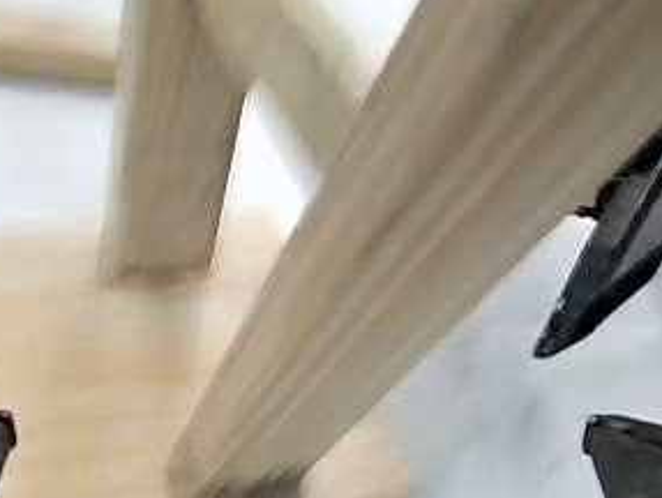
How far away from the viewer does the spot at (434, 65) sit?
(A) 46 centimeters
(B) 4 centimeters
(C) 21 centimeters
(D) 10 centimeters
D
Can you estimate how far the spot at (141, 63) is from the spot at (434, 65)?
(A) 8 centimeters
(B) 13 centimeters
(C) 4 centimeters
(D) 6 centimeters
B
From the camera's point of view, is the spot at (141, 275) more than 44 centimeters away?
(A) No
(B) Yes
A
More than 10 centimeters between the camera and the spot at (637, 349)?
(A) Yes
(B) No
A
Answer this for the image: the spot at (467, 44) closer to the camera than the spot at (420, 293)?
(A) Yes
(B) No
A
Let me know the depth of the spot at (141, 63).
(A) 14 centimeters
(B) 20 centimeters
B
